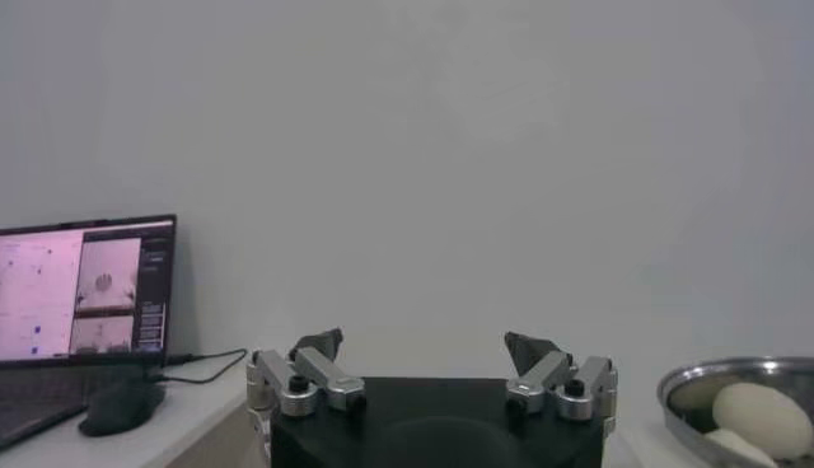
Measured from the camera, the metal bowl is 45.1cm away.
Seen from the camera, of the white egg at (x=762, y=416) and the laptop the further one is the laptop.
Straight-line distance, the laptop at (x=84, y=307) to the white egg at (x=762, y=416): 93.6cm.
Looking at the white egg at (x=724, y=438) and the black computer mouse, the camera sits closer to the white egg.
